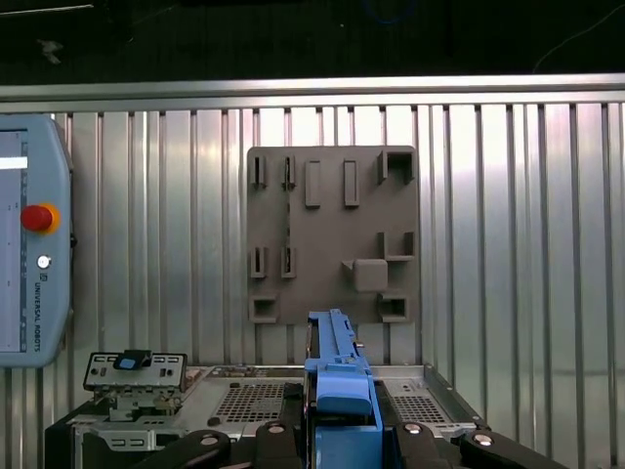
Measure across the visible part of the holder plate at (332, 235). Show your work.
Real size: about 20.1 cm
Opposite edges: (247, 235), (417, 234)
Size in pixels = sqrt((417 - 247)^2 + (235 - 234)^2) = 170 px
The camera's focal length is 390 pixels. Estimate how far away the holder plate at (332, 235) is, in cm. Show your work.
Depth = focal length * real size / size in pixels = 390 * 20.1 / 170 = 46.1 cm
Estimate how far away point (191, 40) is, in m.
1.31
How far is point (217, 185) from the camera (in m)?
0.48
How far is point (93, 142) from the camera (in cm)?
48.3
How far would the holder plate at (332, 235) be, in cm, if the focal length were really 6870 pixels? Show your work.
Depth = focal length * real size / size in pixels = 6870 * 20.1 / 170 = 812.3 cm
